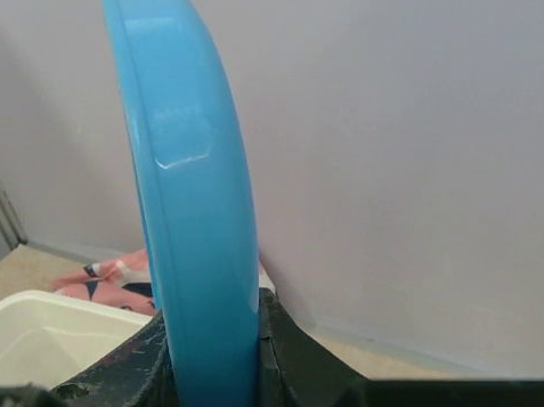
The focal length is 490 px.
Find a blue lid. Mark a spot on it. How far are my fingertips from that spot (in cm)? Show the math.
Where the fingertips would meet: pixel (227, 296), depth ≈ 14.9 cm
Blue lid: pixel (175, 90), depth ≈ 8.6 cm
Ahead = object depth − fingertip depth = 8.6 − 14.9 = -6.3 cm
Right of the fingertips ≈ -0.8 cm
Down from the fingertips ≈ -4.4 cm
Straight-line distance = √(ahead² + right² + down²) = √((-6.3)² + (-0.8)² + (-4.4)²) = 7.7 cm
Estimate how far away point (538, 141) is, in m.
0.443
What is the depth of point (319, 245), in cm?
63.9
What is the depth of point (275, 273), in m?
0.704
